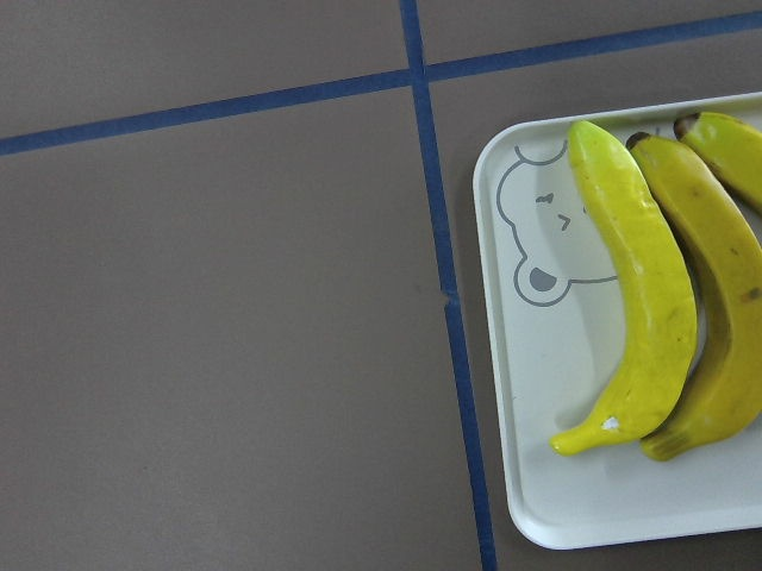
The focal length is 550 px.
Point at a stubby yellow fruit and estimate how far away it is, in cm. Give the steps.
Position in the image: (638, 397)
Edge pixels: (620, 443), (637, 167)
Span in pixels = √((637 − 620)² + (443 − 167)²) = 277 px
Real span ≈ 16.1 cm
Distance from the camera = focal length × real span ÷ span in pixels = 550 × 16.1 ÷ 277 = 32.0 cm
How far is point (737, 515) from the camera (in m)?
0.35
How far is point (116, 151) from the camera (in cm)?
34.3
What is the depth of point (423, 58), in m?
0.33
